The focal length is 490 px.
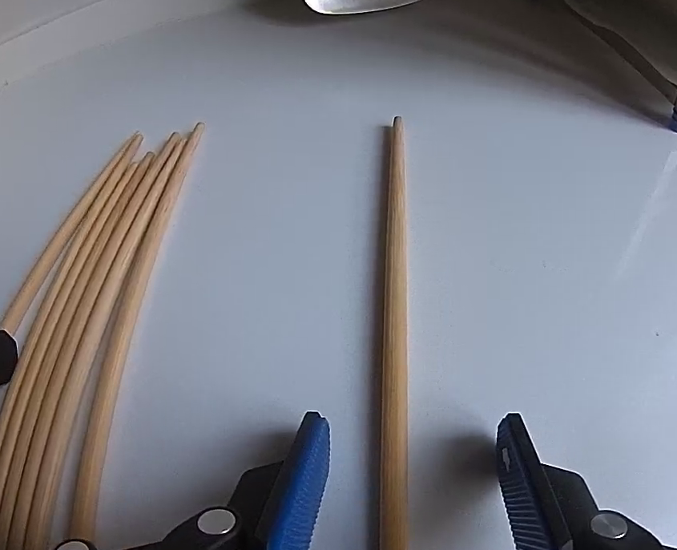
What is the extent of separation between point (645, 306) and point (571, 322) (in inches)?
1.16

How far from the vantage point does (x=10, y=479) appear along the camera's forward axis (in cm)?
12.1

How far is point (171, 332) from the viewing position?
157mm

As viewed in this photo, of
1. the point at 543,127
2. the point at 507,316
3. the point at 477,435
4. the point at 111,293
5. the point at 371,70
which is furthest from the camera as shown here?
the point at 371,70

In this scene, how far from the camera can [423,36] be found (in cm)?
28.5

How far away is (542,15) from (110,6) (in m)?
0.348

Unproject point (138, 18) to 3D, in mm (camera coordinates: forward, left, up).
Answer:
(356, 177, 219)

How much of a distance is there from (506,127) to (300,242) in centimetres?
11.2

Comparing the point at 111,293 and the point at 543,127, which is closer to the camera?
the point at 111,293

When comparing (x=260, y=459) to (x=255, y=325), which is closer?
(x=260, y=459)

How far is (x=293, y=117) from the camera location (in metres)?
0.231

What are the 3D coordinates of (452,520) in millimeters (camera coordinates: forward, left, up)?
(109, -27, -61)

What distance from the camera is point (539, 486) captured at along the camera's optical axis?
3.14 inches

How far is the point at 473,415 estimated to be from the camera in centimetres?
12.6

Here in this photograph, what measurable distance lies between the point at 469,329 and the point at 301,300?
0.054 m

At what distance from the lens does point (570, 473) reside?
0.272 feet

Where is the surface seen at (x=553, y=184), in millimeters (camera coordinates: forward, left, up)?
(183, -85, 38)

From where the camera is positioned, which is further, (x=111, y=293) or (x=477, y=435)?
(x=111, y=293)

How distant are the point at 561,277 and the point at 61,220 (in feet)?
0.702

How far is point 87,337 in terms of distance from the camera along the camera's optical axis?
15.3 cm

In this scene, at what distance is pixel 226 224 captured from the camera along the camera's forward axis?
0.187 metres

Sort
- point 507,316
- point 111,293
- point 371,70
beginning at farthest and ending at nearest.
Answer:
1. point 371,70
2. point 111,293
3. point 507,316

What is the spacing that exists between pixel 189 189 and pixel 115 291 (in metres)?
0.058
